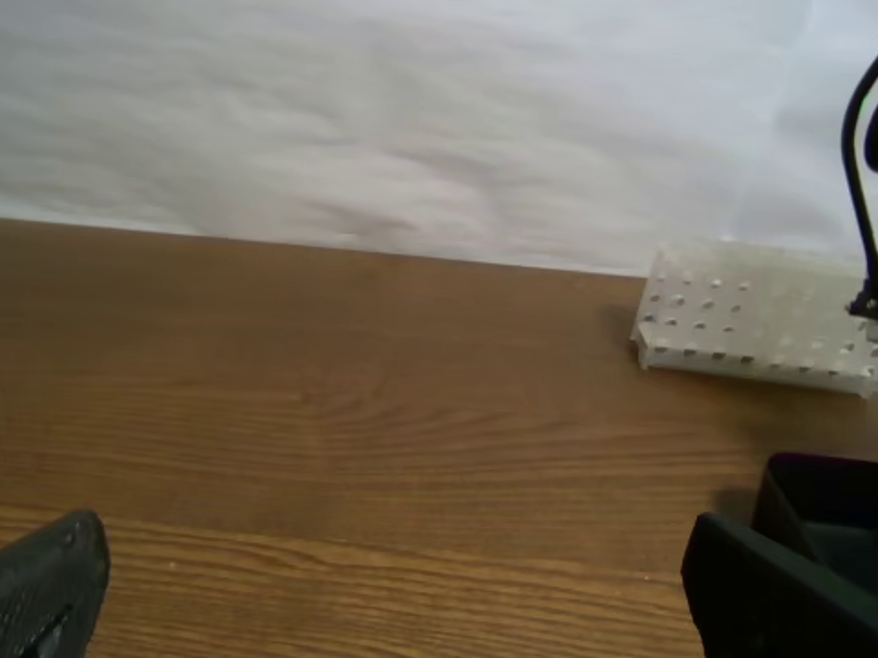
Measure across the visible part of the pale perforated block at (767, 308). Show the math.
Physical size ≈ 10.2 cm
Opposite edges: (758, 379), (775, 249)
Size in the image = sqrt((775 - 758)^2 + (379 - 249)^2) = 131 px
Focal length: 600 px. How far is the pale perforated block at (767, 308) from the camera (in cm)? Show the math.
Distance from the camera = focal length * physical size / size in the image = 600 * 10.2 / 131 = 46.7 cm
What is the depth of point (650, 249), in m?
0.61
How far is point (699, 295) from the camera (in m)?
0.44
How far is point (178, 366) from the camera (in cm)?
43.2
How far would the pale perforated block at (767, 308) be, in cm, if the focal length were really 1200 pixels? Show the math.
Distance from the camera = focal length * physical size / size in the image = 1200 * 10.2 / 131 = 93.4 cm
